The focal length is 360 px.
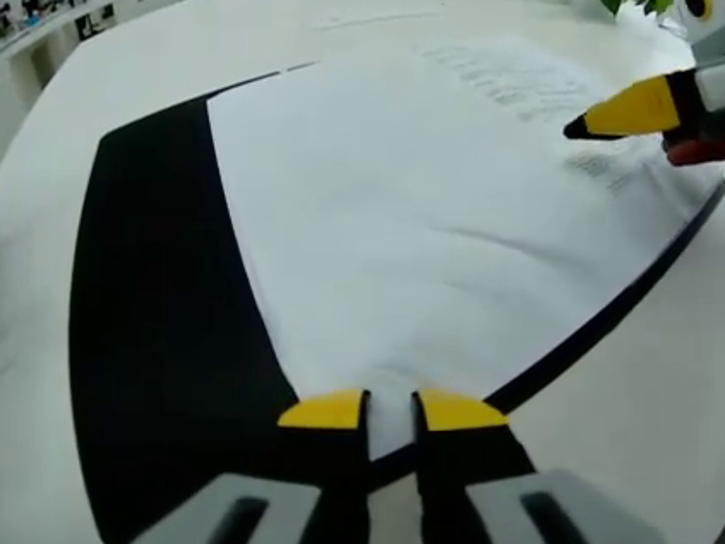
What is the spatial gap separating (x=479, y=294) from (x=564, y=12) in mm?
751

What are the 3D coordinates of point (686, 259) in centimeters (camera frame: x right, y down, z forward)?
(19.9, 0.1, 15.7)

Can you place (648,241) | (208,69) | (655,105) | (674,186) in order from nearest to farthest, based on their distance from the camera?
(655,105) < (648,241) < (674,186) < (208,69)

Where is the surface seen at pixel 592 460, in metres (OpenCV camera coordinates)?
(0.087, 0.079, 0.108)

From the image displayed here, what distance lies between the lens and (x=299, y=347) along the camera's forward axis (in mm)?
141

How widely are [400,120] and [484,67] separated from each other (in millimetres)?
132

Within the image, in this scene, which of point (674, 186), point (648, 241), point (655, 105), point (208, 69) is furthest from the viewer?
point (208, 69)

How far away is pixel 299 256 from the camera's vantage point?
6.61 inches

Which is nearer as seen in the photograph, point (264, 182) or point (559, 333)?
point (559, 333)

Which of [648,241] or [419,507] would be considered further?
[648,241]

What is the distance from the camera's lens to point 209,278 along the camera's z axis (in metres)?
0.164

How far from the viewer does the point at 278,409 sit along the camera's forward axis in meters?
0.129

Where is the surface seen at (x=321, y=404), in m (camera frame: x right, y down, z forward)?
(-0.013, 0.040, 0.104)

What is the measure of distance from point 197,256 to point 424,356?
12.0cm

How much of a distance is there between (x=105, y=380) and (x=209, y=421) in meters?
0.061

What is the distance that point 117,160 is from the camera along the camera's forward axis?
9.03 inches

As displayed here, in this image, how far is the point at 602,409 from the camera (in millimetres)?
119

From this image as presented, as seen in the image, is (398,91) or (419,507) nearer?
(419,507)

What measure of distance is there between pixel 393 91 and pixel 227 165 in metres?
0.139

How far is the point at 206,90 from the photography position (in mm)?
287

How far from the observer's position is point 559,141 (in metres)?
0.210

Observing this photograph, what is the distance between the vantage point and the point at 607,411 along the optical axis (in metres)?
0.118

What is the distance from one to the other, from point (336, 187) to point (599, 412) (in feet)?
0.561
